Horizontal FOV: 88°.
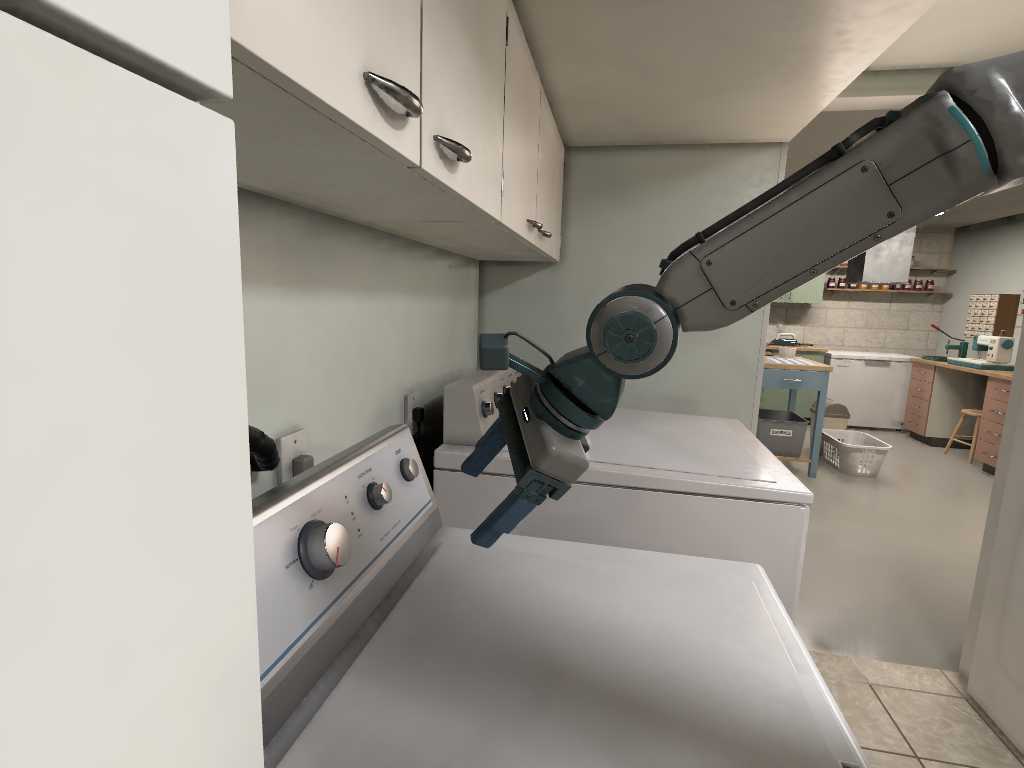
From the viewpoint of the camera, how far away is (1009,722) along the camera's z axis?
66.01 inches

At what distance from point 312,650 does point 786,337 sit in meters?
7.036

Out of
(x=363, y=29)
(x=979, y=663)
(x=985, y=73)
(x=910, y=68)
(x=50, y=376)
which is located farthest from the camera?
(x=979, y=663)

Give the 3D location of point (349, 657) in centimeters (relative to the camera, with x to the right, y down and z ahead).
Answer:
(-18.7, 31.4, 60.9)

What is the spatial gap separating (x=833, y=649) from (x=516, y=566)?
197.0 cm

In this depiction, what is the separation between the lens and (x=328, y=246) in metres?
0.971

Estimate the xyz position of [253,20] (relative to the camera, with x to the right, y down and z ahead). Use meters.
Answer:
(-0.154, -0.216, 0.315)

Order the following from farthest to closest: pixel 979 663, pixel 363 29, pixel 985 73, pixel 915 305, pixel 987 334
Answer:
pixel 915 305, pixel 987 334, pixel 979 663, pixel 363 29, pixel 985 73

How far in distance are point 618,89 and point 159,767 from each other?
1.530 m

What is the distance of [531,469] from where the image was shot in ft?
1.425

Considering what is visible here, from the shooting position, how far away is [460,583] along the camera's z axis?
0.757 m

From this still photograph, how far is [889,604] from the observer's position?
244.0 centimetres

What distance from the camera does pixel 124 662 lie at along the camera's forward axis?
0.154 meters

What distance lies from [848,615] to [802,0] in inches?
94.89

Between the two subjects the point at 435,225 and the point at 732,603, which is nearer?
the point at 732,603

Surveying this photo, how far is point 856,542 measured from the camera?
3082mm

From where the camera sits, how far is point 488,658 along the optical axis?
1.974 feet

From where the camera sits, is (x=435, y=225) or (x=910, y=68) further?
(x=910, y=68)

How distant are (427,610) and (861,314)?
7.193m

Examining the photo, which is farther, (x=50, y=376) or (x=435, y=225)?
(x=435, y=225)

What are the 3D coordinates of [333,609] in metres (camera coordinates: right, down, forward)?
(-0.207, 0.262, 0.615)

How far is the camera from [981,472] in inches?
178.60

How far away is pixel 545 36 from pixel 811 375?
12.548ft
